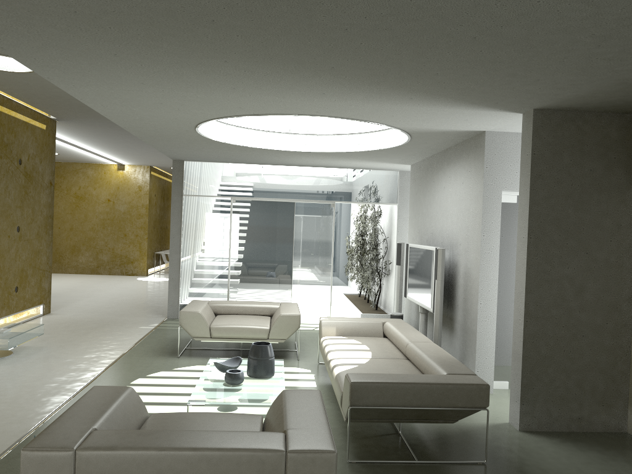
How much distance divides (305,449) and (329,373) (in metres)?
2.43

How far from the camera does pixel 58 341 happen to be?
7.26 metres

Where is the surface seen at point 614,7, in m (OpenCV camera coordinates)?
(1.36, -1.05, 2.50)

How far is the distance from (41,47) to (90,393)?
2165 mm

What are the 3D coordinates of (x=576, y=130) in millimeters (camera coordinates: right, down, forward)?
(2184, -892, 4585)

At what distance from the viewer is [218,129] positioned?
22.6 ft

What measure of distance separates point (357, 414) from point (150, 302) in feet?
26.2

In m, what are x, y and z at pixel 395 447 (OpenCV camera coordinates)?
(0.60, 1.60, 4.15)

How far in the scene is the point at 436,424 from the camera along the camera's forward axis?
4686 millimetres

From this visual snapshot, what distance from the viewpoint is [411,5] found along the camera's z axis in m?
2.56

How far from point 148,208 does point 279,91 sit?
1289 centimetres

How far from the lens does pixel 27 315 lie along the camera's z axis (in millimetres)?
8626

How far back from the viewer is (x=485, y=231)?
5.62 metres

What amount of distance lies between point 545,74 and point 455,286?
10.5ft

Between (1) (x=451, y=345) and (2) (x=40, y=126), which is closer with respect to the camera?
(1) (x=451, y=345)

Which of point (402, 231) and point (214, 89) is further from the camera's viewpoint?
point (402, 231)

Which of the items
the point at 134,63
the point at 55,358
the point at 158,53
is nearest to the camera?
the point at 158,53

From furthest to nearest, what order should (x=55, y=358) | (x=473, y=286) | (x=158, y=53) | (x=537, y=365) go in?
(x=55, y=358) → (x=473, y=286) → (x=537, y=365) → (x=158, y=53)

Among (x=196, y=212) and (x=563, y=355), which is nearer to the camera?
(x=563, y=355)

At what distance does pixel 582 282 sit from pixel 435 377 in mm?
1628

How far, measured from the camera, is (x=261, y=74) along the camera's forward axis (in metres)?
3.85

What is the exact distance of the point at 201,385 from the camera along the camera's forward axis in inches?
192

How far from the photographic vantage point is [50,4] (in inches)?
107
